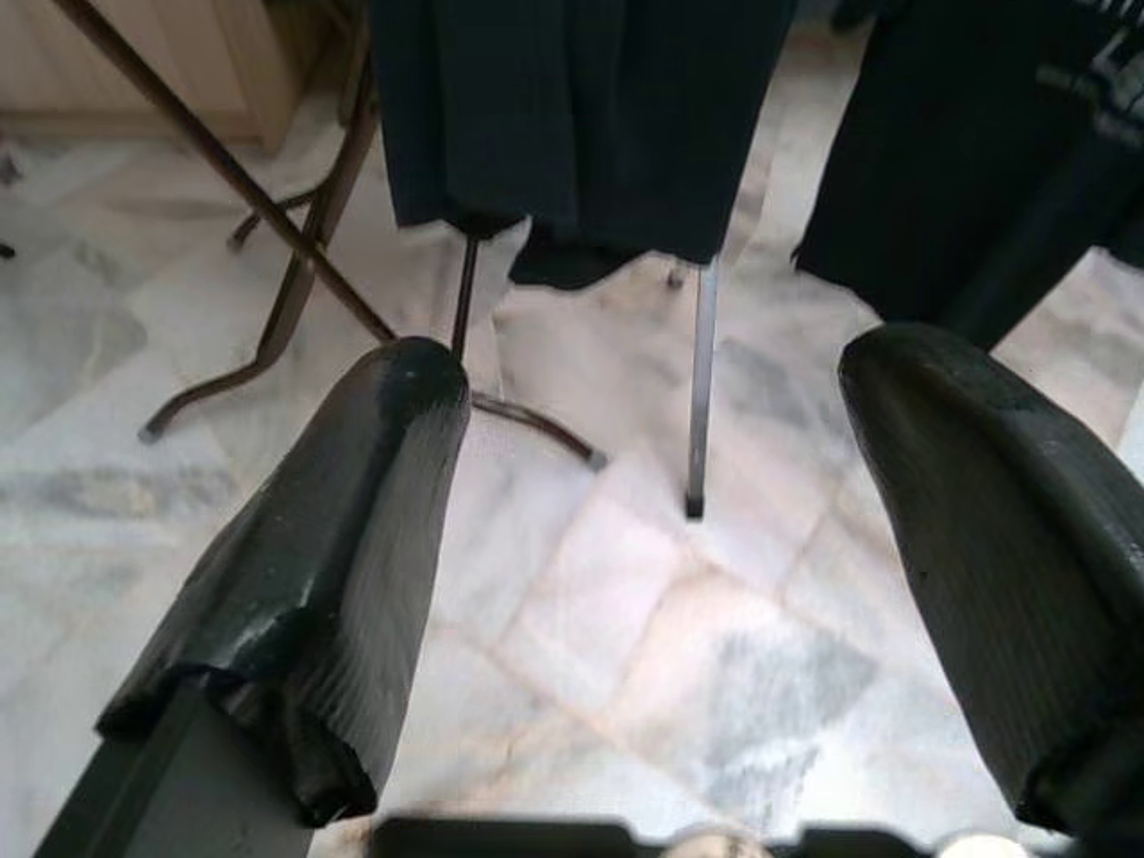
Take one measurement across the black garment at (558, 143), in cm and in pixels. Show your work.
Physical span: about 17.9 cm
Edge pixels: (386, 143), (749, 143)
Span in pixels = 749 - 386 = 363 px
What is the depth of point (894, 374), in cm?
8.9
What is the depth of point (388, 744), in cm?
7.1
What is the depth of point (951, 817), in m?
0.734
